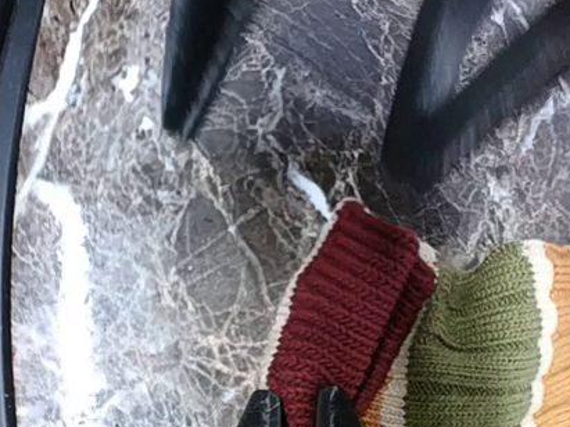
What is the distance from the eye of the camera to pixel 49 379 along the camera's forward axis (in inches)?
3.89

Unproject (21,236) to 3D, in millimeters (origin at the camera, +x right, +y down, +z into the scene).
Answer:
(-68, 7, 110)

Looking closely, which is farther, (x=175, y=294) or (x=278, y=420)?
(x=175, y=294)

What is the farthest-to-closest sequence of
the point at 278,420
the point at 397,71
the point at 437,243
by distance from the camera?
the point at 397,71
the point at 437,243
the point at 278,420

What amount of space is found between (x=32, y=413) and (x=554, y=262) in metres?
0.134

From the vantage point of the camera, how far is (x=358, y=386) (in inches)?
3.77

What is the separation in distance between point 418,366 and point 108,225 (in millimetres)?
82

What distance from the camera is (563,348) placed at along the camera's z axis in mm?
107

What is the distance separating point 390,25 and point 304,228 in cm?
8.3

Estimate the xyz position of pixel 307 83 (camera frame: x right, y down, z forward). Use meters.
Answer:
(0.007, -0.039, 0.140)

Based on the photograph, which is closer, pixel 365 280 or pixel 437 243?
pixel 365 280

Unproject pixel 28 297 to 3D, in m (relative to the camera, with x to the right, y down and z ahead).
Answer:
(-0.063, 0.022, 0.105)

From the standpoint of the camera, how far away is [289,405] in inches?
3.48

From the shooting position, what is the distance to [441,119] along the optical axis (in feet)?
0.291

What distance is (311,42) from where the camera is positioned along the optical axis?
0.147 meters

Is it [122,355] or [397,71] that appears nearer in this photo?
[122,355]

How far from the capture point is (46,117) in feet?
0.407

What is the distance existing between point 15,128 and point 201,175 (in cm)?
5.8

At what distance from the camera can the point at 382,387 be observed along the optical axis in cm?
10.2

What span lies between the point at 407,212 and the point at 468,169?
0.087 ft

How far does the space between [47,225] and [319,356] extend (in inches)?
2.95

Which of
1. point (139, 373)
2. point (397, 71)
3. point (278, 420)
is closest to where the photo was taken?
point (278, 420)

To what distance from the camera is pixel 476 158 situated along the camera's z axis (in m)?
0.138
